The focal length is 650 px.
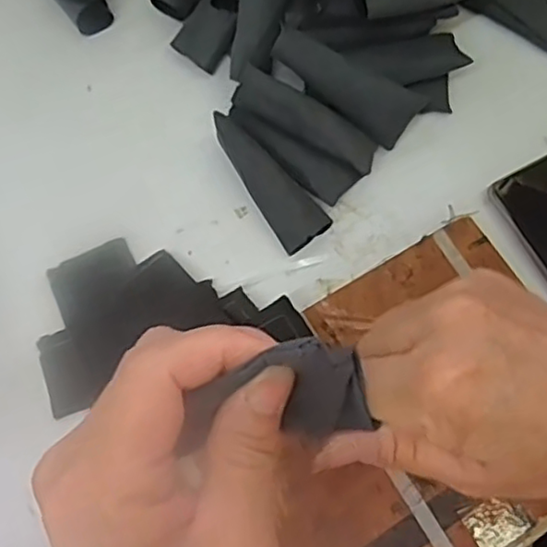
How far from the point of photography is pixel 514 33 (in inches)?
19.19

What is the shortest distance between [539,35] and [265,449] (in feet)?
1.414

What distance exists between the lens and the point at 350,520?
0.367 metres

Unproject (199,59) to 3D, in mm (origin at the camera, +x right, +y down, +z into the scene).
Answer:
(-54, -160, 494)

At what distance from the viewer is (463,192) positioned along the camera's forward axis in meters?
0.447

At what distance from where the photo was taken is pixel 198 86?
0.497 metres

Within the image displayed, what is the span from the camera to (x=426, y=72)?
0.446 m

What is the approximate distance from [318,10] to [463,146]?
0.453 ft

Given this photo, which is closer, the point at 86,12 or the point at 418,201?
the point at 418,201

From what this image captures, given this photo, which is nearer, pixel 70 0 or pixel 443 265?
pixel 443 265

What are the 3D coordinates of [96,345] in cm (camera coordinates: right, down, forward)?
(-11.1, 4.5, 42.6)

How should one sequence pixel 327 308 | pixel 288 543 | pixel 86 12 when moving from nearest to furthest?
pixel 288 543 → pixel 327 308 → pixel 86 12

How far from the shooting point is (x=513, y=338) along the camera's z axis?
201 mm

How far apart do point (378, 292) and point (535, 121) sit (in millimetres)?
186

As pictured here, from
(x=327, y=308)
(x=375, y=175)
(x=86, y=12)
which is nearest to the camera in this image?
(x=327, y=308)

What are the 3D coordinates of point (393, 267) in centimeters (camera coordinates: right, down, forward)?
(7.9, -0.4, 42.2)

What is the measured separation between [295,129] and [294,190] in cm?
4.2

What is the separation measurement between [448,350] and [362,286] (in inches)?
8.87

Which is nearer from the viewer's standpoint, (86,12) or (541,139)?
(541,139)

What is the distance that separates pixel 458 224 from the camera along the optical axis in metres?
0.427

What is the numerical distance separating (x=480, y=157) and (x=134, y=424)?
0.365 metres

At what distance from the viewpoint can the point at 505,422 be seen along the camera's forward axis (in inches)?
7.46

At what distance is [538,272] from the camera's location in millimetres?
416
